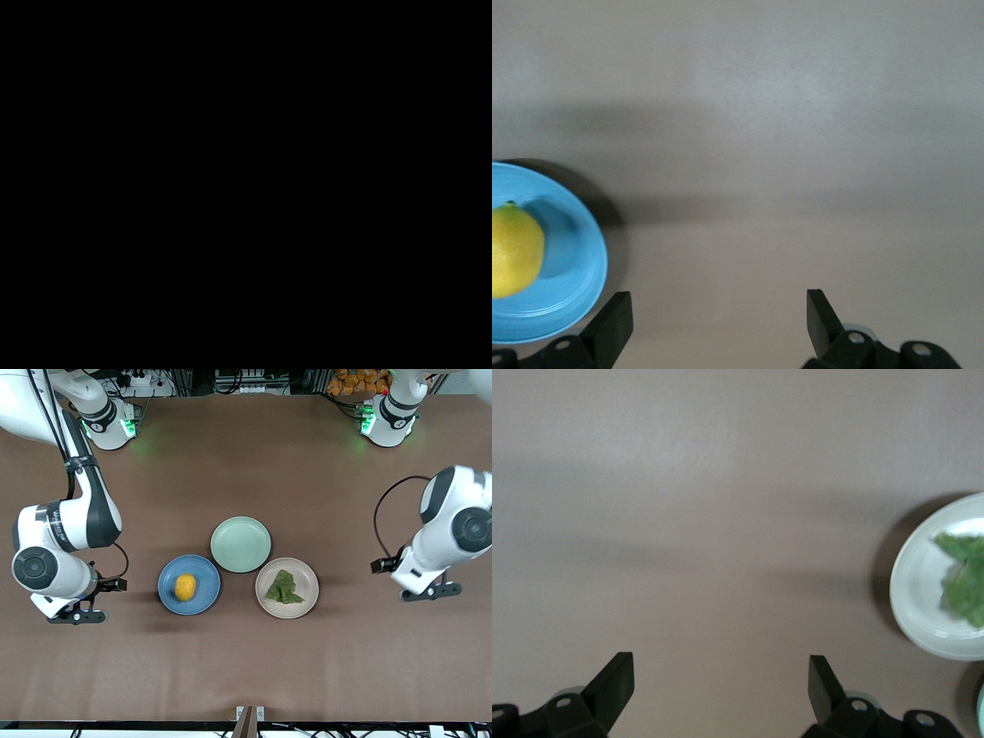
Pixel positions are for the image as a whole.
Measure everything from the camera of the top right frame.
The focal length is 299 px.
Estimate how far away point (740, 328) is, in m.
0.379
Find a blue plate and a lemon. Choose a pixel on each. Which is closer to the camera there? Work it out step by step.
Blue plate: at (577, 283), depth: about 32.2 cm
Lemon: at (514, 250), depth: about 26.3 cm
Comparison: 26.3 < 32.2
Answer: lemon
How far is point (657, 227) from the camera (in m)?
0.331
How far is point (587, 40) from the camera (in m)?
0.274
